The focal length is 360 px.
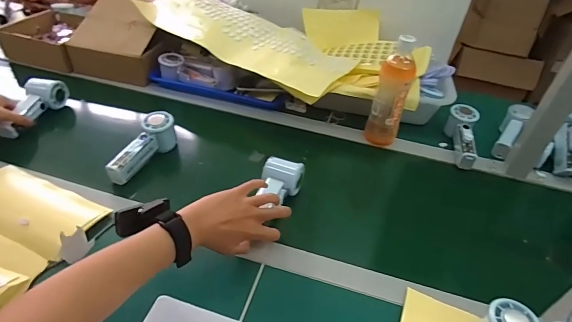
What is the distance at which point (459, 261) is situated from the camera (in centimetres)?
82.1

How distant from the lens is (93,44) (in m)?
0.86

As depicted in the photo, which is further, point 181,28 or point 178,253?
point 181,28

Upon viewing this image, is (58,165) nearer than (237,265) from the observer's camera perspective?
No

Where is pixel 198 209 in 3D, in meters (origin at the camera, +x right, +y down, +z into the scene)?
(-0.111, 0.062, 0.453)

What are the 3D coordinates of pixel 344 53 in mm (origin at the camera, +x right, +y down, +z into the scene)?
(141, -260, 868)

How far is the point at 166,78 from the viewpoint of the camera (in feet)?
2.77

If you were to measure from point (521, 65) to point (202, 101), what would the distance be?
192.6cm

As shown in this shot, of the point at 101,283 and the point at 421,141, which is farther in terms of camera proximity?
the point at 421,141

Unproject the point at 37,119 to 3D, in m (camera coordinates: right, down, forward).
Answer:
(-0.502, -0.084, 0.724)

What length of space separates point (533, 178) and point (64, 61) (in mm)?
1049

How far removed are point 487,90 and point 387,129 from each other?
1.81 m

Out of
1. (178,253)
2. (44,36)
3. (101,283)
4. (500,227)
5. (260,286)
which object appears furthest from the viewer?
(44,36)

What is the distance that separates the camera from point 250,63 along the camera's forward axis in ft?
2.46

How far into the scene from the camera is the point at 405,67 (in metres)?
0.64

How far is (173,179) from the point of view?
27.84 inches

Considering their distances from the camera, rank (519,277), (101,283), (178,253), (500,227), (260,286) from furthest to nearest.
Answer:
(500,227)
(519,277)
(260,286)
(178,253)
(101,283)

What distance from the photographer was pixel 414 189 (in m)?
0.97

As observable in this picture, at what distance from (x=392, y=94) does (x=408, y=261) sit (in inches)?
19.01

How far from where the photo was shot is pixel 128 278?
1.214 feet

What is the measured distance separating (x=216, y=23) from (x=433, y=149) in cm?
57.1

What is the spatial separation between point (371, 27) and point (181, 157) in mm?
569

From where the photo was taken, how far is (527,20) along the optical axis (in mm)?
2038
